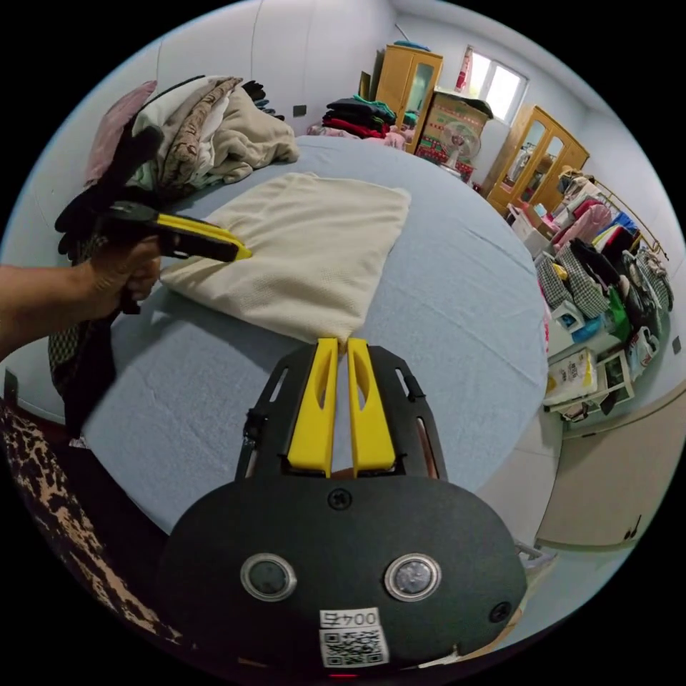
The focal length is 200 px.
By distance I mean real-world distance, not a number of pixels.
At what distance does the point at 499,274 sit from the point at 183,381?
1.776 ft

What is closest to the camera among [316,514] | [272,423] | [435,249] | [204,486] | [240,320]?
[316,514]

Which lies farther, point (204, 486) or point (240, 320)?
point (240, 320)

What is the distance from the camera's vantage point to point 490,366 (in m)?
0.231

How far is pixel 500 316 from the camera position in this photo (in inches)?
10.56

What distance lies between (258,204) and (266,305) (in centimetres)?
22.5

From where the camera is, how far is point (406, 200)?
347 millimetres

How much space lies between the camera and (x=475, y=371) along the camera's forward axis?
22.5cm

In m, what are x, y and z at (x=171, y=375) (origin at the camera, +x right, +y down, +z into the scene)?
(-0.202, 0.031, 0.181)

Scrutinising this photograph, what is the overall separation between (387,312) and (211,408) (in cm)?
23.1

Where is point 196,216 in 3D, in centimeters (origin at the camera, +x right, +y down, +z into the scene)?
(-31.3, -28.1, 29.7)

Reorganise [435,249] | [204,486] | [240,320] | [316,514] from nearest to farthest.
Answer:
[316,514], [204,486], [240,320], [435,249]

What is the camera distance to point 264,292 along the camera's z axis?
0.200 meters

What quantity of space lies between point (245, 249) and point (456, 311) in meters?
0.302

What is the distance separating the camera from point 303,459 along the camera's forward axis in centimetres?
6.0

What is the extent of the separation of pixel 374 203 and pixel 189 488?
0.519 m

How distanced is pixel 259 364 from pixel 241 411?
0.172ft

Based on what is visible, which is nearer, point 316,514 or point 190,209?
point 316,514

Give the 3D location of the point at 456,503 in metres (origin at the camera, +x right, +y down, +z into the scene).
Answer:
(0.033, 0.045, 0.041)

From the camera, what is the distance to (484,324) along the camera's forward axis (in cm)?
25.6

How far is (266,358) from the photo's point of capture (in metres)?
0.203

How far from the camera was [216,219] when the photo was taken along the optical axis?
0.800ft

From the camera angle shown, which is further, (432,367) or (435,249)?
(435,249)
